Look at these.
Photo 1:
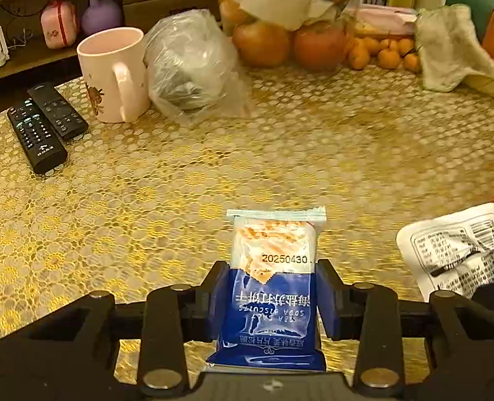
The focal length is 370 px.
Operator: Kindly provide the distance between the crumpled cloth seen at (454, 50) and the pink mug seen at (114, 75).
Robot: Best guess: 53.4 centimeters.
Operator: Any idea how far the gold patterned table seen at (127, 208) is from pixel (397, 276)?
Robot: 24.3 centimeters or so.
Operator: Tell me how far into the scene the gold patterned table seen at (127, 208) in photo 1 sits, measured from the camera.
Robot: It's about 33.2 centimeters away.
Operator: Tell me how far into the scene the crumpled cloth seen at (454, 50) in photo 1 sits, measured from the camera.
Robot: Depth: 52.2 centimeters.
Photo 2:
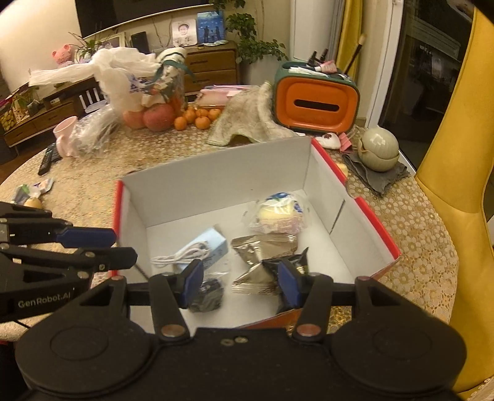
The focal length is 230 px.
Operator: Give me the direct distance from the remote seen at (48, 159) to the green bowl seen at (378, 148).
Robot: About 87.1 centimeters.
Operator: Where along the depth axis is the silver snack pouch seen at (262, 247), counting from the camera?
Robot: About 27.4 centimeters.
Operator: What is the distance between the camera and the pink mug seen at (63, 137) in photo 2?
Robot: 46.0 centimeters from the camera.
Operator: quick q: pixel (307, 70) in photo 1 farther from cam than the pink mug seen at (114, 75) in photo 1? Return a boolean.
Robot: true
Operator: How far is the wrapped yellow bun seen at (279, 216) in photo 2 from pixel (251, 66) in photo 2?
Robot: Straight line: 149.9 centimeters.
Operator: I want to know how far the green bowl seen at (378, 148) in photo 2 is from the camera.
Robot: Maybe 37.8 centimeters.
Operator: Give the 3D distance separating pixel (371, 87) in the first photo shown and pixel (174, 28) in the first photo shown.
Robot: Close to 28.0 centimeters.
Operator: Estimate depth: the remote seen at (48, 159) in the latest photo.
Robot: The depth is 50.5 centimeters.
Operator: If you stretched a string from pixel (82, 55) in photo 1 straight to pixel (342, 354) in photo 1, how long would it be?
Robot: Around 38.6 centimeters.
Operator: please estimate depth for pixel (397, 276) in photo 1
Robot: Maybe 27.7 centimeters.
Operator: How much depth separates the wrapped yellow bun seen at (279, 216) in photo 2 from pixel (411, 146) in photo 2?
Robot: Close to 107.0 centimeters.
